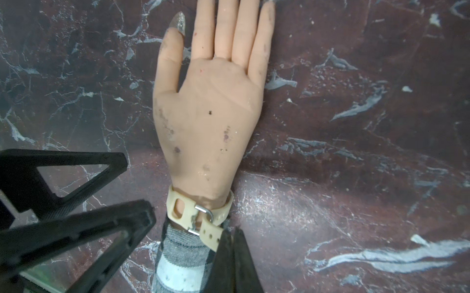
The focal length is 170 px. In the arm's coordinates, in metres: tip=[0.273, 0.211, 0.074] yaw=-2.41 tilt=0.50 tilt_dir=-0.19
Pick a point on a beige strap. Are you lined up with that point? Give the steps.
Beige strap: pixel (209, 233)
Going straight down, the gripper lands at: (253, 197)
Error right in the image ≈ -0.017 m
Error up in the image ≈ -0.004 m
Image right, in the arm's axes = (cos(yaw), sin(yaw)) = (cos(-2.41), sin(-2.41)) = (-0.744, -0.668)
Image up, in the arm's axes = (-sin(yaw), cos(yaw)) = (0.668, -0.744)
Move = error right * image right + error up * image up = -0.017 * (-0.744, -0.668) + (-0.004) * (0.668, -0.744) = (0.010, 0.014) m
New position = tip + move = (0.273, 0.211) + (0.010, 0.014) = (0.283, 0.225) m
Distance to move = sqrt(0.010^2 + 0.014^2) = 0.017 m
Lined up (within 0.02 m)? 0.017 < 0.02, so yes
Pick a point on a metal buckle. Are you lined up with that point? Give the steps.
Metal buckle: pixel (201, 209)
Going straight down, the gripper lands at: (253, 197)
Error right in the image ≈ -0.029 m
Error up in the image ≈ 0.005 m, ignoring height (the point only appears below the landing spot because of the viewpoint)
Image right, in the arm's axes = (cos(yaw), sin(yaw)) = (cos(-2.41), sin(-2.41)) = (-0.744, -0.668)
Image up, in the arm's axes = (-sin(yaw), cos(yaw)) = (0.668, -0.744)
Move = error right * image right + error up * image up = -0.029 * (-0.744, -0.668) + 0.005 * (0.668, -0.744) = (0.025, 0.016) m
New position = tip + move = (0.273, 0.211) + (0.025, 0.016) = (0.298, 0.227) m
Distance to move = sqrt(0.025^2 + 0.016^2) = 0.030 m
Lined up (within 0.02 m)? 0.030 >= 0.02, so no
